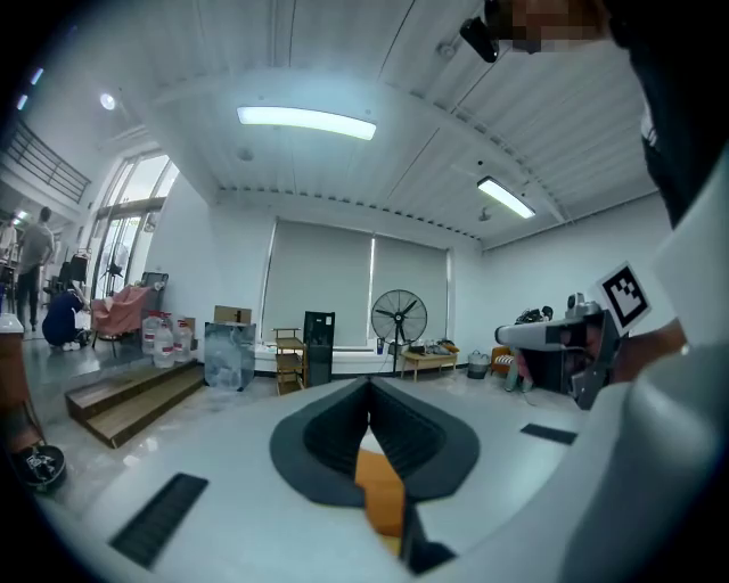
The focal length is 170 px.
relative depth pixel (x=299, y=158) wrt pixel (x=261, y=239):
-0.7 m
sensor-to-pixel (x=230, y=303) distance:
2.2 m
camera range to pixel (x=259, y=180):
2.1 m
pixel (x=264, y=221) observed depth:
2.4 m
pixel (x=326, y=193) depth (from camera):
2.5 m
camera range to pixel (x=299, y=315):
2.7 m
